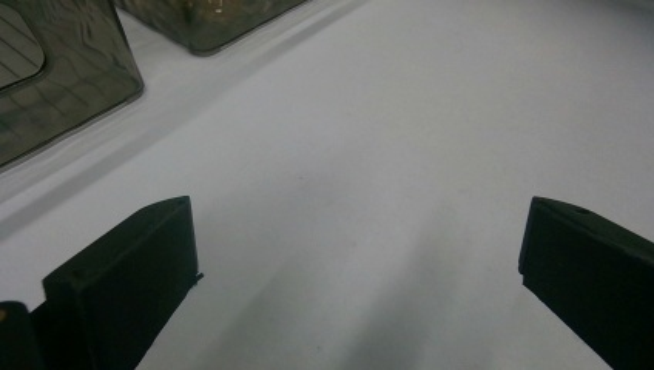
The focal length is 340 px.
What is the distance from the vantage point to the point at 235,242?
0.443 feet

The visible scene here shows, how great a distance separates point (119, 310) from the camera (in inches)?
2.45

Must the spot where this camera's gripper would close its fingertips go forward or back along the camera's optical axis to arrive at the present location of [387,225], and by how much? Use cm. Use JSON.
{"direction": "forward", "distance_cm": 3.4}

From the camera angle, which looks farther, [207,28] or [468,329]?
[207,28]

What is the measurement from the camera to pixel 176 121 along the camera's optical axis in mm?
169

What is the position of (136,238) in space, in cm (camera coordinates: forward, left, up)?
(6.8, 3.9, -1.1)

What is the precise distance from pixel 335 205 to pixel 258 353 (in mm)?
67

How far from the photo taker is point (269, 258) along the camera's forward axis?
13.3cm

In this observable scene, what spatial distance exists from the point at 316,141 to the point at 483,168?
0.286 feet

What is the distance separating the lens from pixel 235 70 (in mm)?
197

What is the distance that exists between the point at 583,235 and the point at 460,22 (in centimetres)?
24.5

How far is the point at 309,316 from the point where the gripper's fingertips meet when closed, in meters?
0.044

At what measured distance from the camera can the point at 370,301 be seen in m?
0.127

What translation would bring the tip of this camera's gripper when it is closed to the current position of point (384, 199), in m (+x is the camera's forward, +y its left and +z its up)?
(0.041, -0.017, 0.001)

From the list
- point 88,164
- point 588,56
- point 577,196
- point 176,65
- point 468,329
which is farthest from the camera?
point 588,56

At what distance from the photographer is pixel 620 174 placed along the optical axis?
0.594 feet

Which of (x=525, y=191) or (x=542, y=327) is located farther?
(x=525, y=191)

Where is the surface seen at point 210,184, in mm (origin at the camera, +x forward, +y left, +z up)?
(150, 52, 0)

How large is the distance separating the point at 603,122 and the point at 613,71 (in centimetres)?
6.8

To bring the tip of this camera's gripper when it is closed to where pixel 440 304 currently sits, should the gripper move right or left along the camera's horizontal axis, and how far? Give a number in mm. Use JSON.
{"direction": "right", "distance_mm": 34}

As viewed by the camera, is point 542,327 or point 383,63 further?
point 383,63

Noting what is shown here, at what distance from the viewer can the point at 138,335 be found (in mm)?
67

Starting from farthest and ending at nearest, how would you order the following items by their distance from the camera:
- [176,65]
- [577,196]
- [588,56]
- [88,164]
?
[588,56] → [176,65] → [577,196] → [88,164]

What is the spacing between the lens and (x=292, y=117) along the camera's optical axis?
179mm

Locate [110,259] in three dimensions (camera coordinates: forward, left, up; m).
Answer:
(0.061, 0.040, -0.014)

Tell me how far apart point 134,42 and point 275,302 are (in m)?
0.180

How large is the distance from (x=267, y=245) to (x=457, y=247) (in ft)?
0.265
